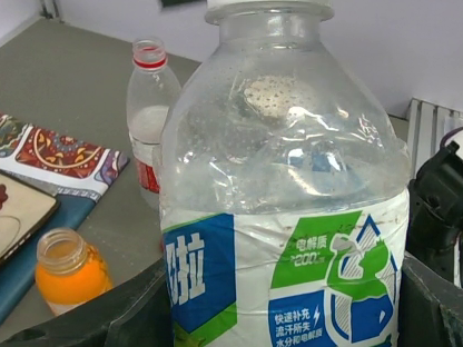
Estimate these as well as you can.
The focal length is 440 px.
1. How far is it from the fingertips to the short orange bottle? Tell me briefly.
About 31.0 cm.
